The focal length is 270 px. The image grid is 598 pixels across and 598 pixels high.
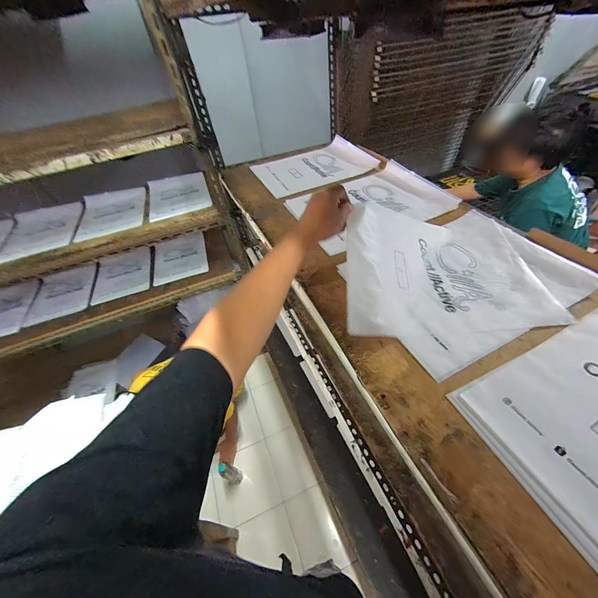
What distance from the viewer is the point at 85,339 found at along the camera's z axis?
1.304 metres

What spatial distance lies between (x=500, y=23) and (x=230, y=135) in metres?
1.909

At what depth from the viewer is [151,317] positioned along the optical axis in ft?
4.837

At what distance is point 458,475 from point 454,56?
8.183 feet

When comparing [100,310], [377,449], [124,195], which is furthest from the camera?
[124,195]

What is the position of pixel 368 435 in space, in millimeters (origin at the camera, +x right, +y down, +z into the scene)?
(168, 331, 646)

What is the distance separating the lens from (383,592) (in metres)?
0.737

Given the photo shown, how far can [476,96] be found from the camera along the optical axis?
1.895 meters

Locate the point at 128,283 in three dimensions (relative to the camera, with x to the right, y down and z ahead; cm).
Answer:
(-91.1, -8.1, 143.0)

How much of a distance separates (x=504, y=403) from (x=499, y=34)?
2391 millimetres

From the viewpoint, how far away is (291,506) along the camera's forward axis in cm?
128.6

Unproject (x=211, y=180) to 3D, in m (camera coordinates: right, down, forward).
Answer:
(-0.361, -0.490, 1.104)

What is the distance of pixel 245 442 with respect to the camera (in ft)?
4.854

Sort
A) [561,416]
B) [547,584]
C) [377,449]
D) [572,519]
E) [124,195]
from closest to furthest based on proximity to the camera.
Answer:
1. [547,584]
2. [572,519]
3. [561,416]
4. [377,449]
5. [124,195]

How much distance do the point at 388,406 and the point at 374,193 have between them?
0.604 meters

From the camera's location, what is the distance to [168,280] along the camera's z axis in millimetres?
1452

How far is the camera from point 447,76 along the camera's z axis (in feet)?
6.129

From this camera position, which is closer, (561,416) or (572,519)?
(572,519)

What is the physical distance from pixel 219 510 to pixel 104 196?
170.5 cm

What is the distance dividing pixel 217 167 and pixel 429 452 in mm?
1103

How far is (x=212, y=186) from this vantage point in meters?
1.114

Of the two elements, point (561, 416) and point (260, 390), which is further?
point (260, 390)

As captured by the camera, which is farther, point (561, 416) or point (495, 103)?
point (495, 103)
